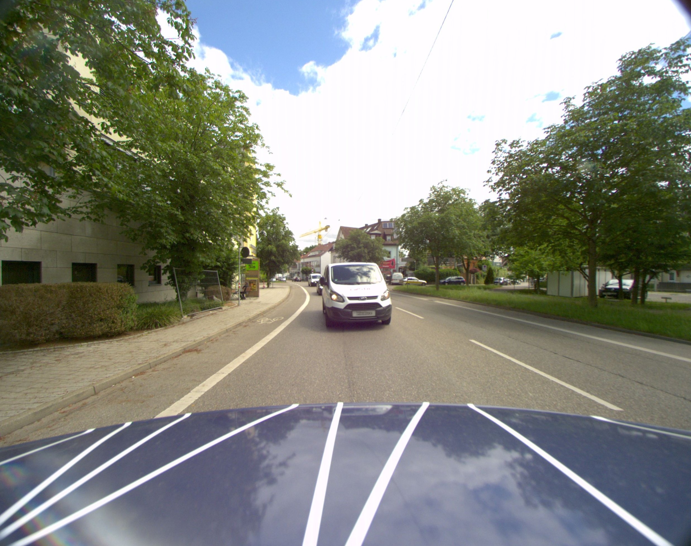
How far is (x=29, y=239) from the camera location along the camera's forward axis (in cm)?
665

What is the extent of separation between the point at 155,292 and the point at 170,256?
10.8 feet

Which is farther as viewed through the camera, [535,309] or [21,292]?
[535,309]

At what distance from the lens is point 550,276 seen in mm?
20220

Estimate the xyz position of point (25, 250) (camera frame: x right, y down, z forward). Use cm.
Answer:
(-846, -58, 655)

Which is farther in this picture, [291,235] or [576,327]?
[291,235]

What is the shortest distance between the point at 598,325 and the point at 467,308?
520cm

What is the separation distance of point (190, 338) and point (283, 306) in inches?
299

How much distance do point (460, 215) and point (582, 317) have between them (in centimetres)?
1306

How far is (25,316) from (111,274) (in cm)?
432

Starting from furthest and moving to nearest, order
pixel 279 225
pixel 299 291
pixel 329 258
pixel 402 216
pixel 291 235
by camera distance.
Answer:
pixel 329 258 → pixel 291 235 → pixel 279 225 → pixel 299 291 → pixel 402 216

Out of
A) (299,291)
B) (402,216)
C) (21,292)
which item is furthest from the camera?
(299,291)

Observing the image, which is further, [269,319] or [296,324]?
[269,319]

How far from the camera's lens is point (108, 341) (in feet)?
20.7

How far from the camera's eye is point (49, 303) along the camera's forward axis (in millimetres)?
5533

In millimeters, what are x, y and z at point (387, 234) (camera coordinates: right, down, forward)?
(7835, -7256, 48413)

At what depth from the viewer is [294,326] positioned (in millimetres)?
8564

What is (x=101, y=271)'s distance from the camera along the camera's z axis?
340 inches

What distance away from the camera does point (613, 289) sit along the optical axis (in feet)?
60.5

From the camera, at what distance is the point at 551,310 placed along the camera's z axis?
10.5 meters

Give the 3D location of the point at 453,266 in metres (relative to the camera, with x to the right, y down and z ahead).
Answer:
(18.44, -1.04, 43.86)

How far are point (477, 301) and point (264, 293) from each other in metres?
17.5

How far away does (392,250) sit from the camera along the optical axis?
159 ft
